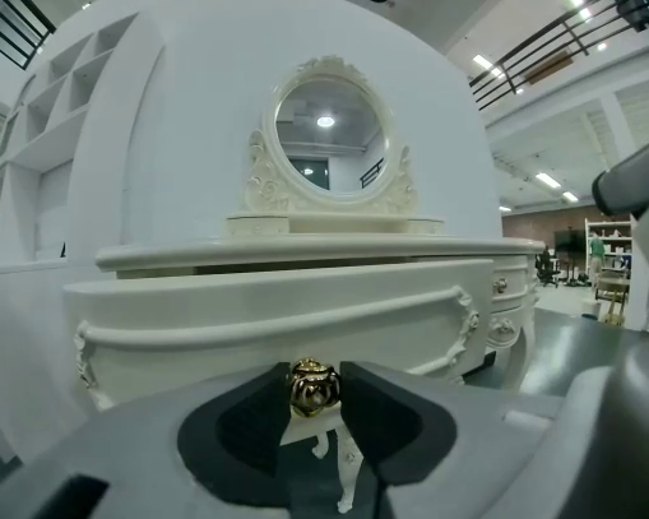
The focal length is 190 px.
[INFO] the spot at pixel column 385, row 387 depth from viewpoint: 7.6 cm.
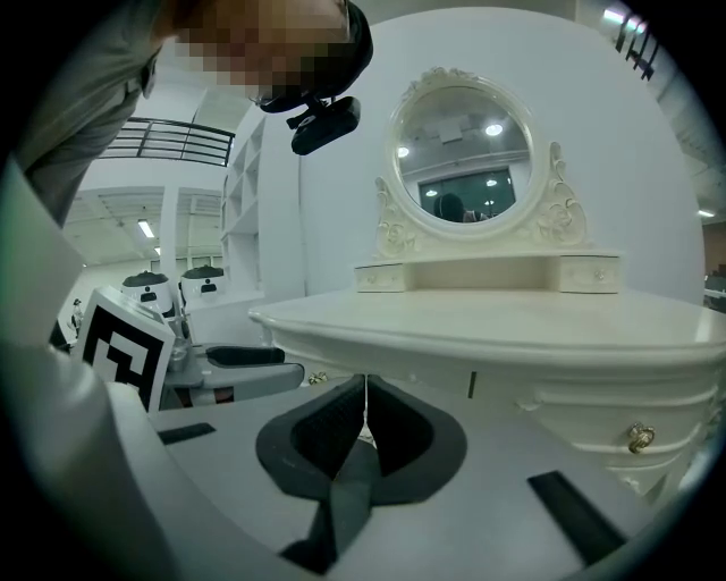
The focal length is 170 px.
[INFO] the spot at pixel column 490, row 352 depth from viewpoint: 12.0 cm.
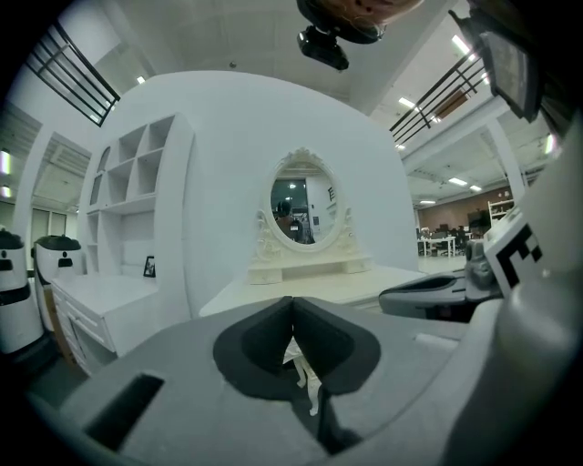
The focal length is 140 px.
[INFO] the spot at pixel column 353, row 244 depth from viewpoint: 89.5 cm.
